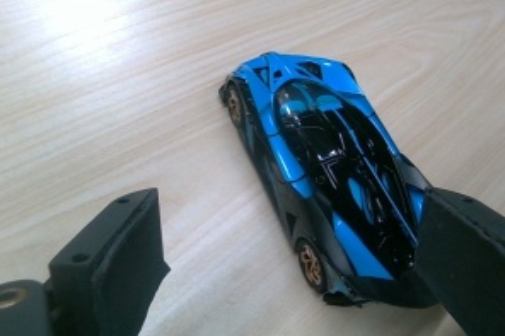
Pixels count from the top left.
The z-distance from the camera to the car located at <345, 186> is 6.0 in.
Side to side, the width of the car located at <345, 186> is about 2.4 in.
